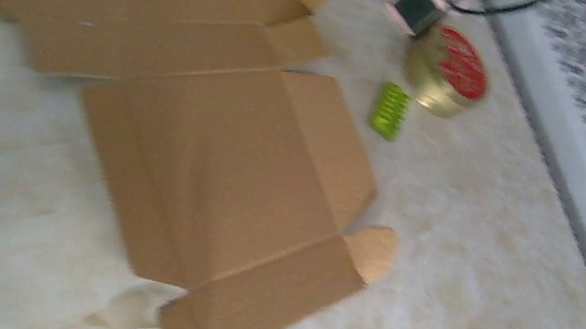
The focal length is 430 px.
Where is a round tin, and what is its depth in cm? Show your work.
Location: (445, 70)
Endpoints: (426, 36), (462, 108)
Size in pixels = sqrt((462 - 426)^2 + (108 - 36)^2) = 80 px
Real size: about 8.8 cm
Distance from the camera = focal length * real size / size in pixels = 430 * 8.8 / 80 = 47.3 cm
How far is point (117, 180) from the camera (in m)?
0.280
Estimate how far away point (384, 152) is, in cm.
42.5
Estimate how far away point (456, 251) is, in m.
0.436
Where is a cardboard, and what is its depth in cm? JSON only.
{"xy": [234, 160], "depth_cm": 33.2}
